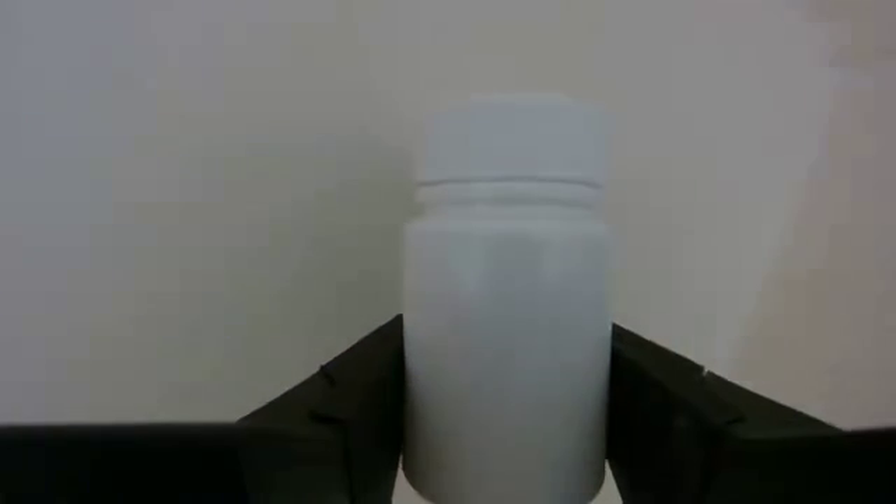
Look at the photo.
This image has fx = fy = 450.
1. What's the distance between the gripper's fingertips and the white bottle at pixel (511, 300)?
My estimate: 37 millimeters.
